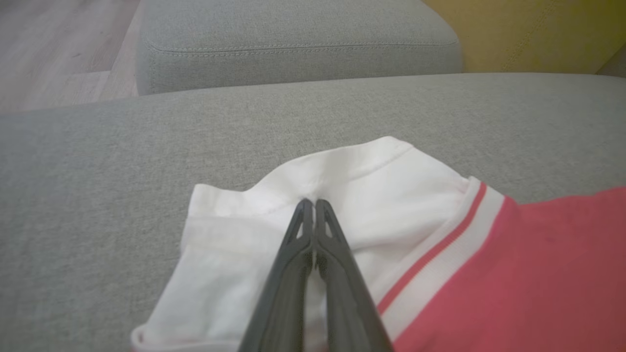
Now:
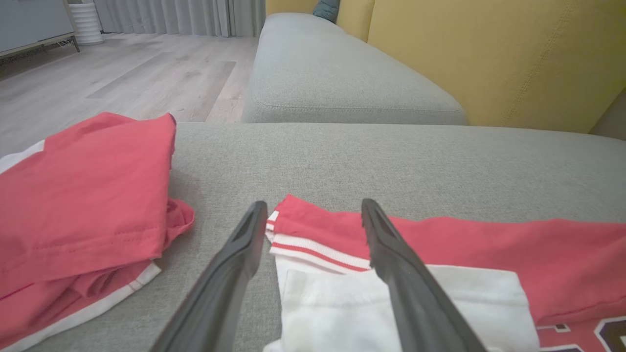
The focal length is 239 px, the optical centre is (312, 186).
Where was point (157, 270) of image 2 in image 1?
out of view
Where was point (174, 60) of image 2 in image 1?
out of view
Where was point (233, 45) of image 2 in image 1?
out of view
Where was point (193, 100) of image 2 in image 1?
[93, 38]
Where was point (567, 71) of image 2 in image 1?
out of view
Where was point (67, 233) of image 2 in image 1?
out of view
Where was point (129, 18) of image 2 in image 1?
out of view
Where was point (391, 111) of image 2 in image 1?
[367, 48]
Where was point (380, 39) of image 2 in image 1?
out of view
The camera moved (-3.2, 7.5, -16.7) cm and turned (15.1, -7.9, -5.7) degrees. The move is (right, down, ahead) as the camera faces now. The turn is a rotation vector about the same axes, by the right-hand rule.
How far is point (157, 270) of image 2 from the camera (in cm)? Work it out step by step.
Same point in image 1: out of view, so can't triangulate
Depth by eye ≈ 15.5 cm
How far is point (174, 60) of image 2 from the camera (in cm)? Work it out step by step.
Same point in image 1: out of view, so can't triangulate
Depth by eye ≈ 203.2 cm
